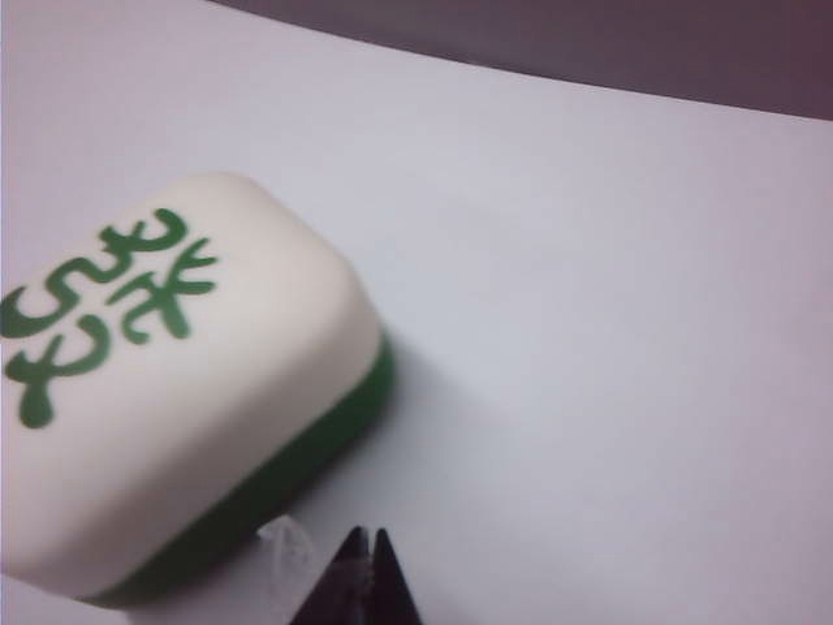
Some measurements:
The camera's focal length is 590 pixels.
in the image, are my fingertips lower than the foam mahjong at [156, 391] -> yes
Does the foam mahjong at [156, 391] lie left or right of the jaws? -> left
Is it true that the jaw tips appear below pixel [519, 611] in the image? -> no
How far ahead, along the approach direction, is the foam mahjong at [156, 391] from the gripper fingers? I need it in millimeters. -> 37
